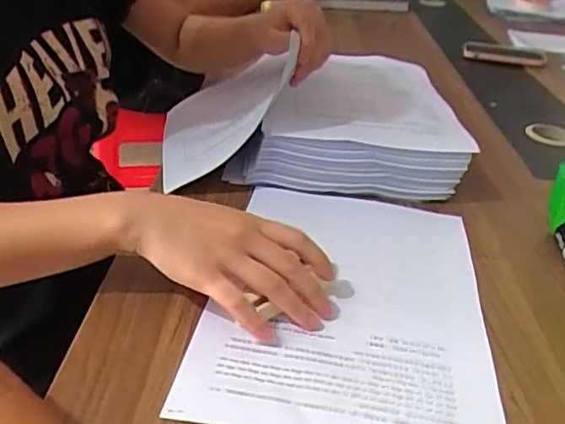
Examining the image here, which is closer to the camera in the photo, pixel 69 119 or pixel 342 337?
pixel 342 337

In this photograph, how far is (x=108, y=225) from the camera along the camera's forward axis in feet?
1.329

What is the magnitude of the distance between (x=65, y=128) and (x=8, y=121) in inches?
3.47

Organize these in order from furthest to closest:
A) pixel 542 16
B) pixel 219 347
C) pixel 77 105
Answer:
pixel 542 16
pixel 77 105
pixel 219 347

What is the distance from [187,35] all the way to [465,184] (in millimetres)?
454

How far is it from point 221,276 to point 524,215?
37.5 centimetres

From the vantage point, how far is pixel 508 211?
62.7cm

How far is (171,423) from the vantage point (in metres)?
0.340

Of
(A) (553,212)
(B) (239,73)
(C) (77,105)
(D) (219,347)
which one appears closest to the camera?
(D) (219,347)

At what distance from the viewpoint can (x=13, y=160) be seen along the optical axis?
567mm

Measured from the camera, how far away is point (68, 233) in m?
0.408

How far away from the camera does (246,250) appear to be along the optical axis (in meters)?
0.407

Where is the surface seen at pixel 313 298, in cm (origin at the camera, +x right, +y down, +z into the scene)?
(2.2, 6.3, 41.4)

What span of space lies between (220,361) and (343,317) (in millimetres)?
104

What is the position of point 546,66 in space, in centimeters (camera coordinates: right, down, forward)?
(54.8, -30.2, 118.8)

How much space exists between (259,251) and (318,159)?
0.198m

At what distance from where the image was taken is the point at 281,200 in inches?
23.54

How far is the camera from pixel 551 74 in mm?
1196

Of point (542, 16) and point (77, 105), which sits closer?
point (77, 105)

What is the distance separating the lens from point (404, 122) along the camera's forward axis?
25.51 inches

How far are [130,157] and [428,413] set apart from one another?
1774mm

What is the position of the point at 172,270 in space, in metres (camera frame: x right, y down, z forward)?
(-0.077, 0.041, 0.401)
